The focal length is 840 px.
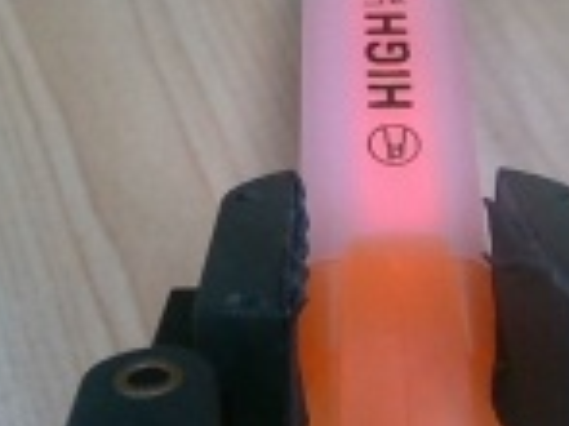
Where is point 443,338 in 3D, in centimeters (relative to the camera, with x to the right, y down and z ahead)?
(1.5, 1.2, 8.1)

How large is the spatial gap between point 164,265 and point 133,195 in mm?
14

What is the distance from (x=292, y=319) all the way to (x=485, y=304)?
2.1 centimetres

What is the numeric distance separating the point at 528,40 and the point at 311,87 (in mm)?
60

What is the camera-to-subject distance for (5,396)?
0.133 m

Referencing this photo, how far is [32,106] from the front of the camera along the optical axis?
15.5cm

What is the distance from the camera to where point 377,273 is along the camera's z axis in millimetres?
84

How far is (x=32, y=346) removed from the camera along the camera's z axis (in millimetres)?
136

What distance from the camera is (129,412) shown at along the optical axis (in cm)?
6.4

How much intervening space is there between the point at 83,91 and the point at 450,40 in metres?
0.073

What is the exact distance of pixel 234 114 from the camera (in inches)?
5.93

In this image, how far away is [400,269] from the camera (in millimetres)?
85

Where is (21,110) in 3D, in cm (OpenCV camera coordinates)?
(-4.8, -1.9, 15.5)

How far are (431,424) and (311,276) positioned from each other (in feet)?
0.064

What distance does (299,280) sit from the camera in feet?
0.271

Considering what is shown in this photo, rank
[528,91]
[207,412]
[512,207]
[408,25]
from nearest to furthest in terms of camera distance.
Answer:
[207,412], [512,207], [408,25], [528,91]

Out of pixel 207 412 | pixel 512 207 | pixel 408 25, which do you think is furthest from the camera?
pixel 408 25

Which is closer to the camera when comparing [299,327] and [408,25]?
[299,327]

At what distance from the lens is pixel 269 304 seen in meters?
0.073

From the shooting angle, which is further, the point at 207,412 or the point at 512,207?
the point at 512,207

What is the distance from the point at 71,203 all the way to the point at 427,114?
0.071m

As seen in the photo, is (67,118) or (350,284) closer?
(350,284)

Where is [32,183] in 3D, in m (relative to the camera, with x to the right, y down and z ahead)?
(-0.044, -0.005, 0.148)
